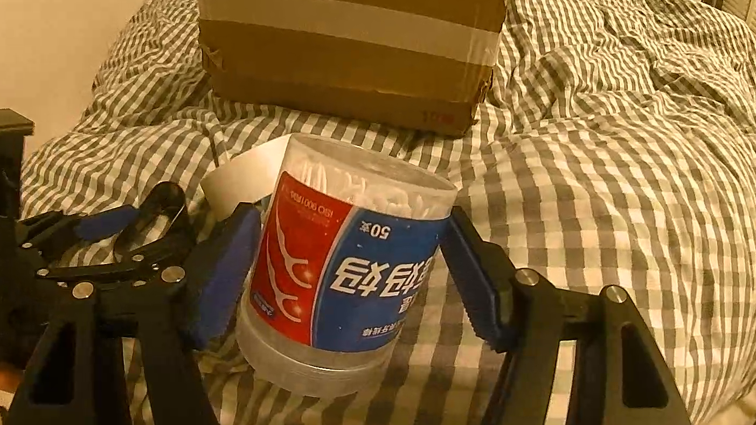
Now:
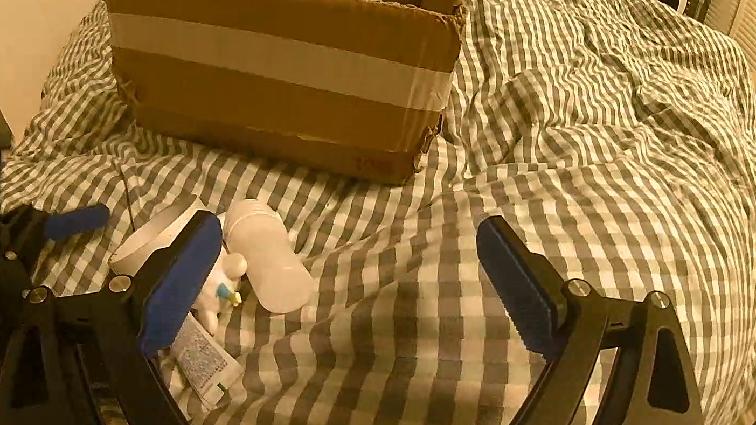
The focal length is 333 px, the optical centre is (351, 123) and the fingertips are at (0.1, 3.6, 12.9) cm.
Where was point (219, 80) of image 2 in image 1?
[306, 42]
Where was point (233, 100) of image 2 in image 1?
[318, 60]
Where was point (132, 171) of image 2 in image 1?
[217, 128]
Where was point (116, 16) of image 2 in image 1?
out of view
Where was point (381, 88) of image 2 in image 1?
[445, 45]
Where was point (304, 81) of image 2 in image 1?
[380, 41]
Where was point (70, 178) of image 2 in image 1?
[150, 139]
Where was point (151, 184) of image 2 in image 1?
[236, 140]
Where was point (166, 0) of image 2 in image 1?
out of view
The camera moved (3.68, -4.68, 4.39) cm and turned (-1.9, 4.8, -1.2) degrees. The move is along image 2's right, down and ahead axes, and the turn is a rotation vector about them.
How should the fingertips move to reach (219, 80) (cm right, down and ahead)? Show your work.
Match in image 1: (306, 42)
Lens distortion: too large to triangulate
Depth by eye ≈ 22.3 cm
Right of the camera ≈ -9.4 cm
Down from the camera ≈ -3.0 cm
From the fingertips = (right, down, depth) - fingertips = (-9.4, -3.0, 22.3) - (0.1, 3.6, 12.9) = (-9.5, -6.6, 9.4) cm
Between the fingers? no
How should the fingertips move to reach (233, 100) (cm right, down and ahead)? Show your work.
Match in image 1: (318, 60)
Lens distortion: too large to triangulate
Depth by eye ≈ 23.2 cm
Right of the camera ≈ -8.6 cm
Down from the camera ≈ -1.7 cm
From the fingertips = (right, down, depth) - fingertips = (-8.6, -1.7, 23.2) - (0.1, 3.6, 12.9) = (-8.7, -5.3, 10.3) cm
Between the fingers? no
